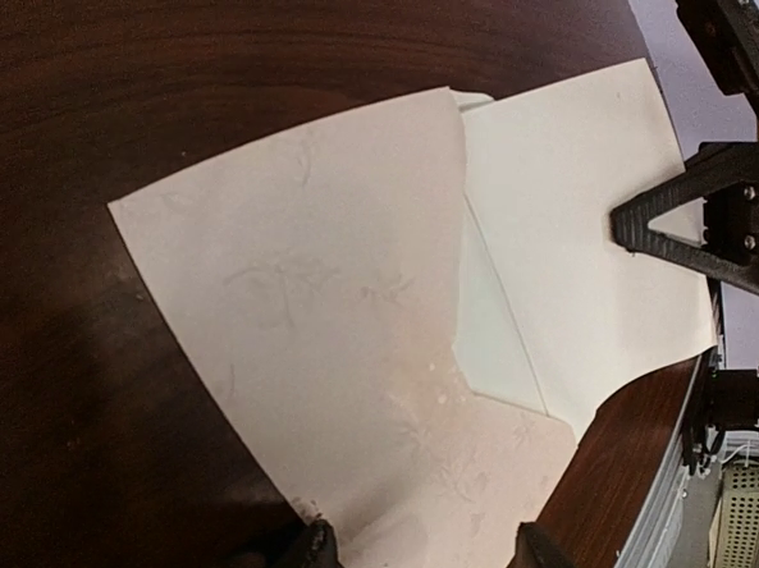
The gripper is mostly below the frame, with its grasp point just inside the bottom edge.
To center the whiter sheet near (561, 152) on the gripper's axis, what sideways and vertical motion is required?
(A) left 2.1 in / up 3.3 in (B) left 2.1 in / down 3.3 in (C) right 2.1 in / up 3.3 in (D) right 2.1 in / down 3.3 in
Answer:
C
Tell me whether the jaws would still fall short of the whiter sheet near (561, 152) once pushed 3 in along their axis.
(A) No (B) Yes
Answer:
B
